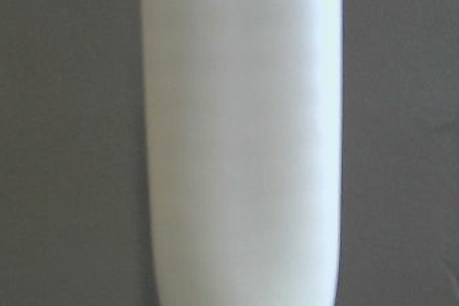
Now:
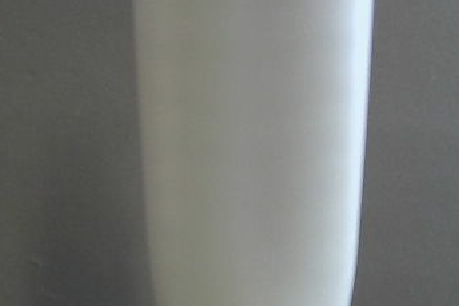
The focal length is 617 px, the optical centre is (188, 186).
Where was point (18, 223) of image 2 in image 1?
out of view
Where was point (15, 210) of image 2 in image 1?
out of view
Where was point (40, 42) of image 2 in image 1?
out of view
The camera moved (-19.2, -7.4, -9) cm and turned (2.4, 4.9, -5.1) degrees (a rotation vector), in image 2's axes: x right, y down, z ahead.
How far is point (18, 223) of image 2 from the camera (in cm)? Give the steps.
Same point in image 1: out of view, so can't triangulate
Depth ≈ 34.6 cm
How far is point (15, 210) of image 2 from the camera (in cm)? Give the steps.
Same point in image 1: out of view, so can't triangulate
Depth ≈ 34.5 cm
